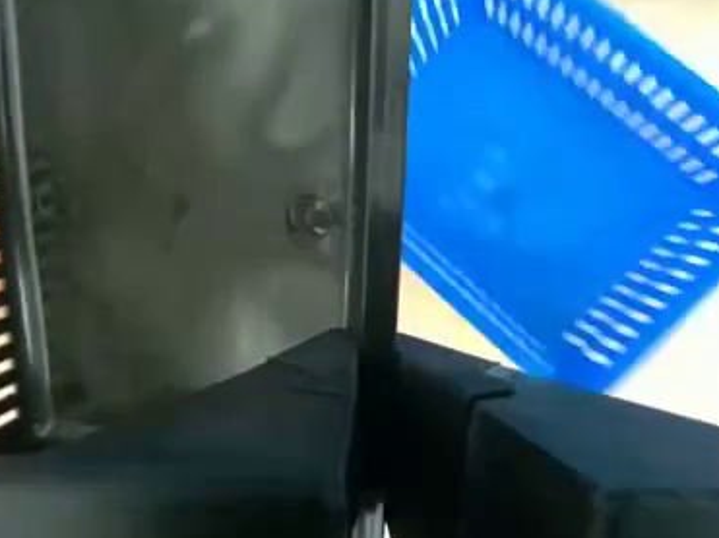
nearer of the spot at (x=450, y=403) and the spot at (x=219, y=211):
the spot at (x=450, y=403)
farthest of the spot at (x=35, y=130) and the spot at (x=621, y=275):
the spot at (x=621, y=275)
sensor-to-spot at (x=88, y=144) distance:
0.155 m
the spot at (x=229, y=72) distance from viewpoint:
0.143 m
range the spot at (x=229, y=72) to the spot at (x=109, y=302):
0.070 m
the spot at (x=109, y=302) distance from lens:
0.165 m
